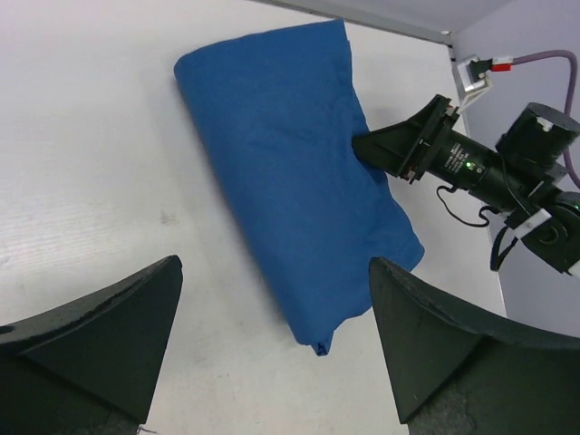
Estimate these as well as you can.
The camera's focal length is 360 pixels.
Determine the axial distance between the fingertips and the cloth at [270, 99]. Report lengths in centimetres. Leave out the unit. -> 25.1
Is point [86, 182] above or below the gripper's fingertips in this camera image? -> above
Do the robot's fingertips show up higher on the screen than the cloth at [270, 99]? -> no
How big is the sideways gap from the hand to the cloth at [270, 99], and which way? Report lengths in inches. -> 0.7 to the left
